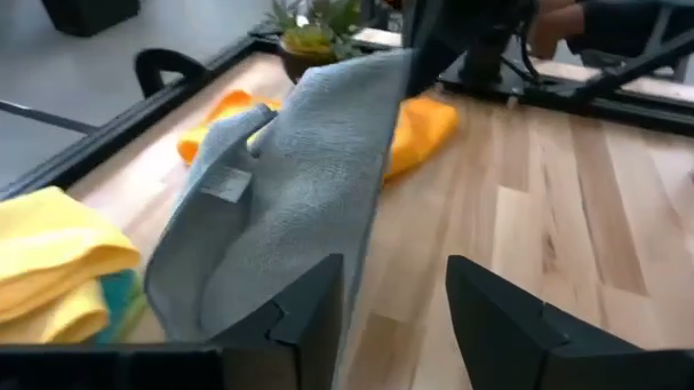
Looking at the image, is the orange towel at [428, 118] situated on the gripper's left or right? right
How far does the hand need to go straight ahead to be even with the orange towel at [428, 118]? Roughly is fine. 37cm
